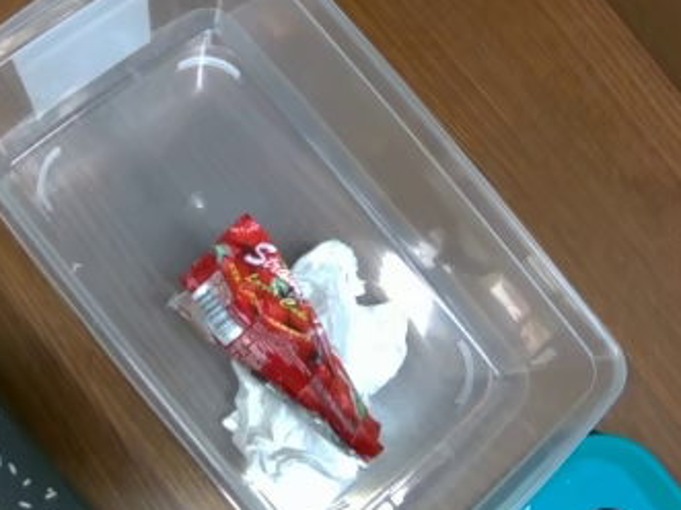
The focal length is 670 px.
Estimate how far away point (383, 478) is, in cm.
40.0
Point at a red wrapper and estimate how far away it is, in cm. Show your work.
Position in the image: (245, 305)
Opposite edges: (208, 253), (378, 423)
Apparent size = √((378 - 208)² + (423 - 253)²) = 240 px
Actual size ≈ 12.2 cm
Distance = focal length · actual size / apparent size = 670 · 12.2 / 240 = 34.1 cm
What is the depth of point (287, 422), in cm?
35.1
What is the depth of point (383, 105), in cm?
34.5
